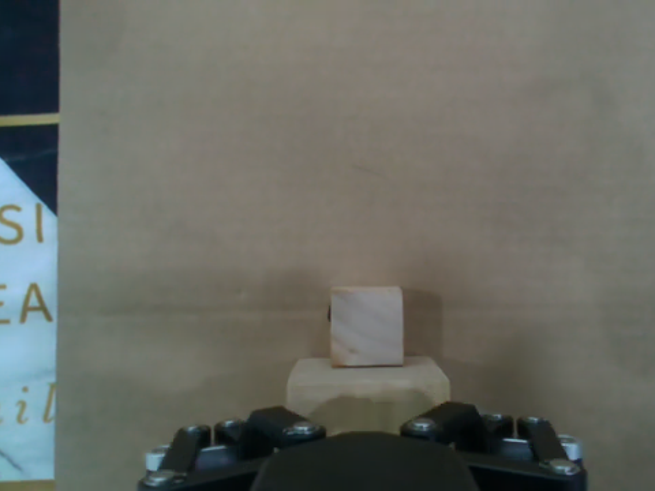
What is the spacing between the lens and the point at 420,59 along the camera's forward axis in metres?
0.286

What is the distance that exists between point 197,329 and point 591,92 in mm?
214

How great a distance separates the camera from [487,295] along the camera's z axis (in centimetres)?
28.1

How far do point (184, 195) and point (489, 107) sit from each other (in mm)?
147

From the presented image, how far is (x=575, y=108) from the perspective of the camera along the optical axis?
28.3cm

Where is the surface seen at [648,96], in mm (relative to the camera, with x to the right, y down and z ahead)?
(152, -71, 282)

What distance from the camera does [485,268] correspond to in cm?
28.2

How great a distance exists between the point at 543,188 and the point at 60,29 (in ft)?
0.771

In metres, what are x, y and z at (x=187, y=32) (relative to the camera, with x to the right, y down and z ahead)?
(-0.064, -0.099, 0.290)

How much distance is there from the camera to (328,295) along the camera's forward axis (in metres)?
0.284

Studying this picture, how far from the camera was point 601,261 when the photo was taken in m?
0.280

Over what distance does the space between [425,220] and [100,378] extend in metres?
0.164

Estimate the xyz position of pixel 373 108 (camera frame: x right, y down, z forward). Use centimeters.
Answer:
(2.1, -6.4, 28.6)

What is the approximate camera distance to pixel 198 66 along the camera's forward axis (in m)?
0.290

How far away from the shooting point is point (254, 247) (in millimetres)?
286

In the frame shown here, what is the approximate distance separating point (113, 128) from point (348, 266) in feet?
0.409

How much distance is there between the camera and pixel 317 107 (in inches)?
11.29

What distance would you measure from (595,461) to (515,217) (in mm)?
118
